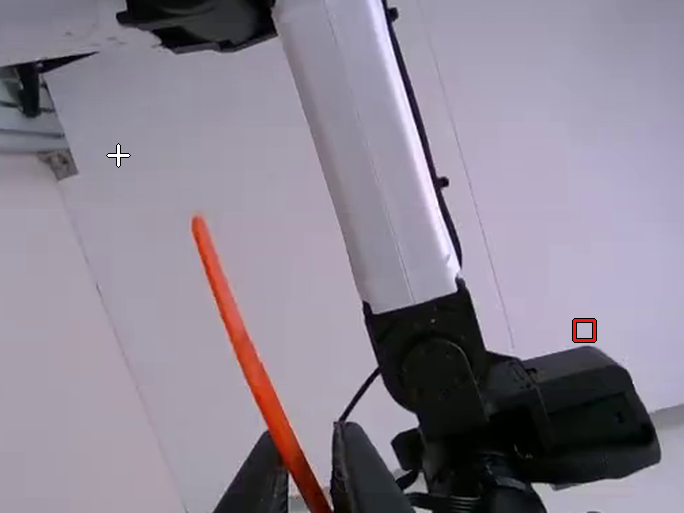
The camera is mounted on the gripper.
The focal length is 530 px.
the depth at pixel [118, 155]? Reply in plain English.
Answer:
Its depth is about 31.5 inches.
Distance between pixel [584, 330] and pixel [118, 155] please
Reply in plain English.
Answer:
I'd say 30.0 inches.
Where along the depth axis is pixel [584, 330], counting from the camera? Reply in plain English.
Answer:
I'd say 32.7 inches.
